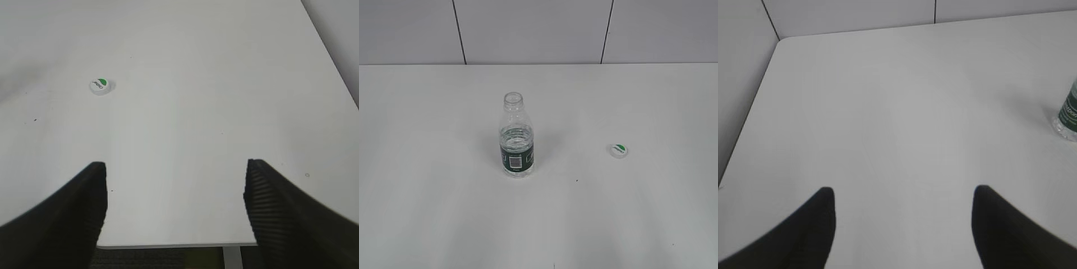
In the pointing direction, the distance still to close between the jaws and the cap at (x=100, y=85) is 342 millimetres.
Laterally, the cap at (x=100, y=85) lies away from the gripper tips by 121 millimetres to the left.
